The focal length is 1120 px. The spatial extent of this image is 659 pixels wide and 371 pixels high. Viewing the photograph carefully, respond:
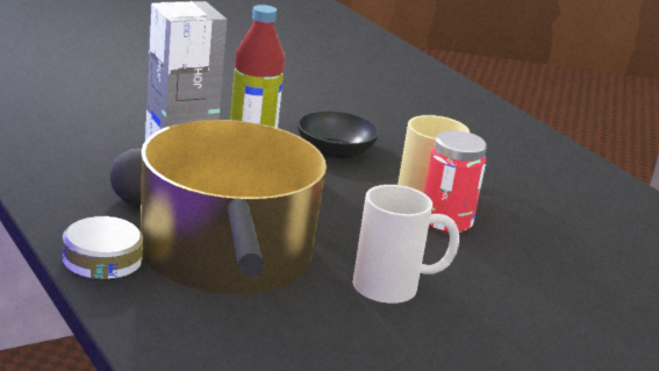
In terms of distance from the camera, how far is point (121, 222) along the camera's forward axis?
121.3 cm

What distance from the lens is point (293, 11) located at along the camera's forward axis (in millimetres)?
2089

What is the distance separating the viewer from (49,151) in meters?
1.430

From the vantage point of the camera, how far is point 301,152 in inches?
50.32

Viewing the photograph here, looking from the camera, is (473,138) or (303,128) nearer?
(473,138)

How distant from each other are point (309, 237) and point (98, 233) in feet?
0.746

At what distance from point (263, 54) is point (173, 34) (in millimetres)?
122

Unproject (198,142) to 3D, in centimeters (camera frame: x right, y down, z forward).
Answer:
(-15.3, -5.0, 129.6)

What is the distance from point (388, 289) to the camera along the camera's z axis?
3.908 ft

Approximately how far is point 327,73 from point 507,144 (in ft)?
1.109

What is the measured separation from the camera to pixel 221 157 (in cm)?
131.5

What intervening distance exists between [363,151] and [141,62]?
450 mm

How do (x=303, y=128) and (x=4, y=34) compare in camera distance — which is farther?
(x=4, y=34)

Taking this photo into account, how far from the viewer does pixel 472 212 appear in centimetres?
135.7

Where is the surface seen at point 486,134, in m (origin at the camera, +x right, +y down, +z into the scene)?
(0.231, -0.075, 1.659)

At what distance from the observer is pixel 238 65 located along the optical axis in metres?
1.432

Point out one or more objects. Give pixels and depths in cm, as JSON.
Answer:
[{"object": "mug", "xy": [396, 243], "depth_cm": 116.7}, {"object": "bottle", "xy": [258, 71], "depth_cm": 142.2}, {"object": "bowl", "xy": [337, 132], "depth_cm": 157.3}, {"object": "can", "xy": [102, 248], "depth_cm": 115.9}]
